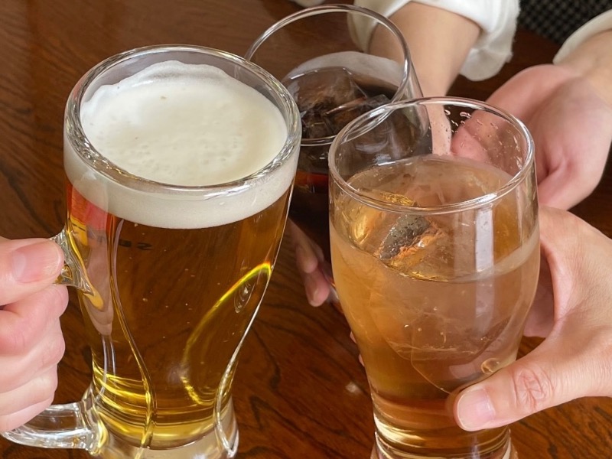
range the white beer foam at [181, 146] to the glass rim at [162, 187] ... 3.5 centimeters
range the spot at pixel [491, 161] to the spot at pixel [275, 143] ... 9.7 centimeters
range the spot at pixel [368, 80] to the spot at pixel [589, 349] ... 16.8 centimeters
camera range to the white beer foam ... 43.2 centimeters
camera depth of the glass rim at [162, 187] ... 40.1 centimeters
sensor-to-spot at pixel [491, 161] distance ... 47.6 centimeters
